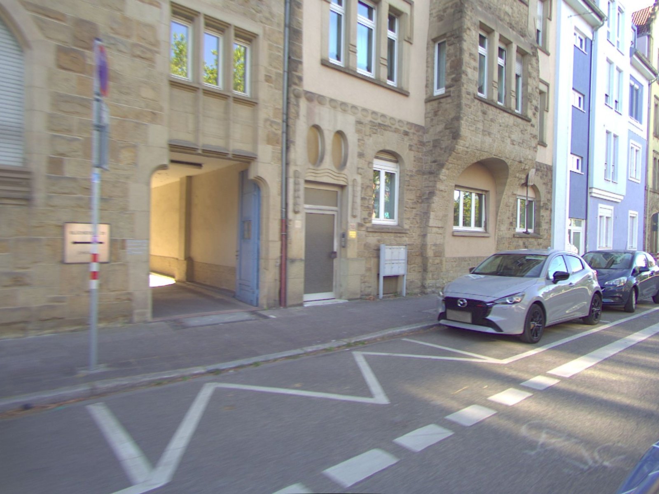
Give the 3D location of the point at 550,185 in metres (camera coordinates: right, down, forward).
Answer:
(9.05, -2.43, 16.52)

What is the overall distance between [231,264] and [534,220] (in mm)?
12461

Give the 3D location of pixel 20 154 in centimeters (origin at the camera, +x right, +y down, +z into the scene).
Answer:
(-459, -132, 614)

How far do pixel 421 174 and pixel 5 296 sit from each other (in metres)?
9.43

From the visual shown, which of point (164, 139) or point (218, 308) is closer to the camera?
point (164, 139)

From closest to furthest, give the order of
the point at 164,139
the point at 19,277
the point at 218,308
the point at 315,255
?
1. the point at 19,277
2. the point at 164,139
3. the point at 218,308
4. the point at 315,255

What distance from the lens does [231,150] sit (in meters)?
7.94

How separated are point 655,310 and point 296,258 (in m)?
8.47

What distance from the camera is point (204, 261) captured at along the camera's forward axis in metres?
11.7

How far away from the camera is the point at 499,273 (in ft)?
24.0

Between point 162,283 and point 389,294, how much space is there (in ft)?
21.5

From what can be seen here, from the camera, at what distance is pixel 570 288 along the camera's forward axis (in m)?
7.20

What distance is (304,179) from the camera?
9265 mm

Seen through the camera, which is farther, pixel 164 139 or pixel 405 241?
pixel 405 241

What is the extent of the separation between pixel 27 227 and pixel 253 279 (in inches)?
160

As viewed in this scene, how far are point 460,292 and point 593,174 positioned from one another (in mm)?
16111

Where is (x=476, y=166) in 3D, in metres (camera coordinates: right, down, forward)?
(4.66, -2.46, 12.82)

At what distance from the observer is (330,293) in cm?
984

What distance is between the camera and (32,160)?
5994 millimetres

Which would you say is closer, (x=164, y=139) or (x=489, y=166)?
(x=164, y=139)

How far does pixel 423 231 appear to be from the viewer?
454 inches

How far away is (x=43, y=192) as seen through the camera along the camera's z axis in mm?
6094

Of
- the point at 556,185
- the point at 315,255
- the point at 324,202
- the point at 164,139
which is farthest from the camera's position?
the point at 556,185
